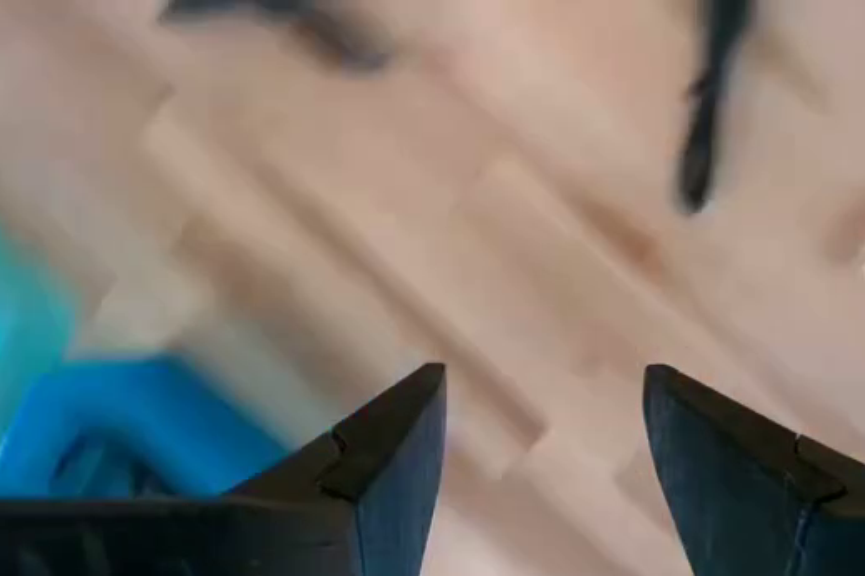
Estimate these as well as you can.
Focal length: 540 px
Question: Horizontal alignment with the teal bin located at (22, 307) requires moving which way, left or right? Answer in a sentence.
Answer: With the gripper as reference, the teal bin sits to the left.

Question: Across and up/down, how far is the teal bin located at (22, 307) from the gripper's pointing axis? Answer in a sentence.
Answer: The in-plane displacement from the gripper axis to the teal bin located at (22, 307) amounts to 29.0 cm to the left and 5.1 cm down.

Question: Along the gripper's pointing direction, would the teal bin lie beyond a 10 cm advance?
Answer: Yes

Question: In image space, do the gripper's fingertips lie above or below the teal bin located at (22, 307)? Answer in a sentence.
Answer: In the photo, the gripper's fingertips are below the teal bin located at (22, 307).

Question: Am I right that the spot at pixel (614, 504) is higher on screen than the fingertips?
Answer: No.

